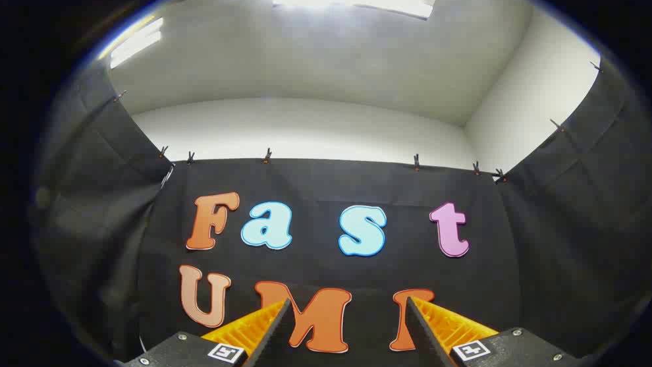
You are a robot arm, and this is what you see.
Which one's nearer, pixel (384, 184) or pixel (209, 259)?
pixel (209, 259)
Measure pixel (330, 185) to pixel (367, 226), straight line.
33.6 cm
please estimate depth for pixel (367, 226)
99.0 cm
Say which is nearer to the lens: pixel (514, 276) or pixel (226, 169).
pixel (514, 276)
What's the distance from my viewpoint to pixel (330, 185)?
117.0 cm
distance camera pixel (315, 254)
90.0 cm
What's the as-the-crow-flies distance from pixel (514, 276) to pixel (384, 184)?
98.5 cm
